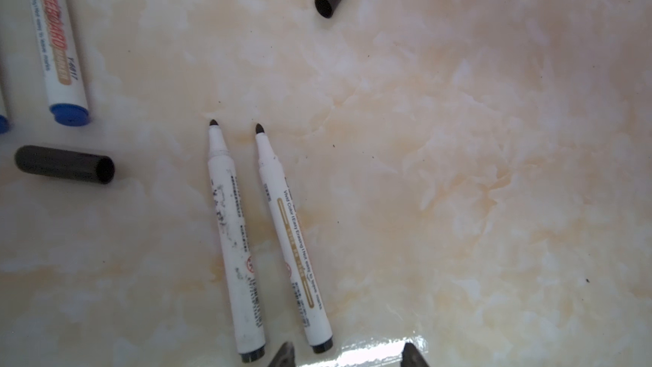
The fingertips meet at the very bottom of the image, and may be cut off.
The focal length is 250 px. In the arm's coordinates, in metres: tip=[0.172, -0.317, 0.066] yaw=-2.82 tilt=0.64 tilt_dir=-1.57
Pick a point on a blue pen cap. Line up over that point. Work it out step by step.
Blue pen cap: pixel (72, 115)
Going straight down, the gripper lands at: (323, 323)
Error right in the picture ≈ -0.129 m
Error up in the picture ≈ 0.102 m
Picture right, in the arm's axes = (cos(yaw), sin(yaw)) = (cos(-2.82), sin(-2.82)) = (-0.949, -0.316)
Picture up, in the arm's axes = (-sin(yaw), cos(yaw)) = (0.316, -0.949)
Move = error right × picture right + error up × picture up = -0.129 × (-0.949, -0.316) + 0.102 × (0.316, -0.949) = (0.155, -0.056) m
Goal = tip + move = (0.172, -0.317) + (0.155, -0.056) = (0.327, -0.373) m
Distance to move = √(0.155² + (-0.056)²) = 0.165 m
Lined up before moving (within 0.02 m)? 0.165 ≥ 0.02, so no
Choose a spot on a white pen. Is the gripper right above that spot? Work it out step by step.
White pen: pixel (319, 333)
Going straight down, the gripper lands at: (323, 323)
Error right in the picture ≈ -0.003 m
Error up in the picture ≈ -0.004 m
Picture right, in the arm's axes = (cos(yaw), sin(yaw)) = (cos(-2.82), sin(-2.82)) = (-0.949, -0.316)
Picture up, in the arm's axes = (-sin(yaw), cos(yaw)) = (0.316, -0.949)
Move = error right × picture right + error up × picture up = -0.003 × (-0.949, -0.316) + (-0.004) × (0.316, -0.949) = (0.002, 0.005) m
Goal = tip + move = (0.172, -0.317) + (0.002, 0.005) = (0.174, -0.312) m
Distance to move = √(0.002² + 0.005²) = 0.005 m
Lined up (within 0.02 m)? 0.005 < 0.02, so yes
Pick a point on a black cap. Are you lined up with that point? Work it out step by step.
Black cap: pixel (66, 164)
Going straight down, the gripper lands at: (323, 323)
Error right in the picture ≈ -0.127 m
Error up in the picture ≈ 0.077 m
Picture right, in the arm's axes = (cos(yaw), sin(yaw)) = (cos(-2.82), sin(-2.82)) = (-0.949, -0.316)
Picture up, in the arm's axes = (-sin(yaw), cos(yaw)) = (0.316, -0.949)
Move = error right × picture right + error up × picture up = -0.127 × (-0.949, -0.316) + 0.077 × (0.316, -0.949) = (0.145, -0.033) m
Goal = tip + move = (0.172, -0.317) + (0.145, -0.033) = (0.317, -0.350) m
Distance to move = √(0.145² + (-0.033)²) = 0.149 m
Lined up (within 0.02 m)? 0.149 ≥ 0.02, so no
